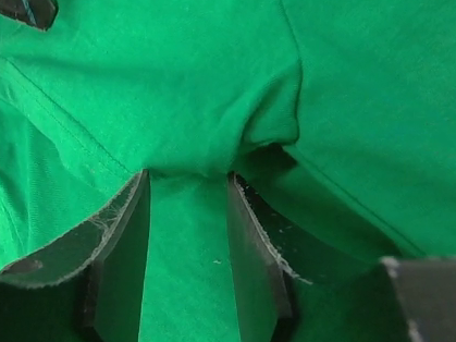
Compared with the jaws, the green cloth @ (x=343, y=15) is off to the right.
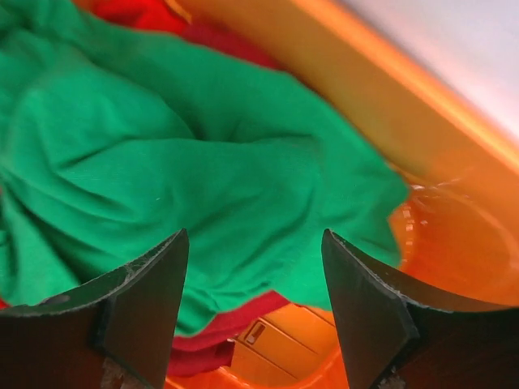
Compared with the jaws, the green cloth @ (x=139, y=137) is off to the left.
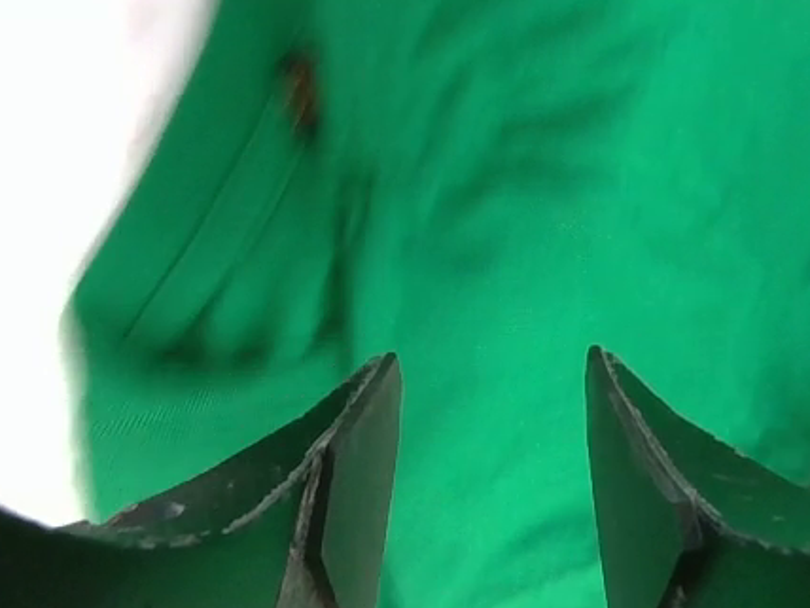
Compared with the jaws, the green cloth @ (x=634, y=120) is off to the right.
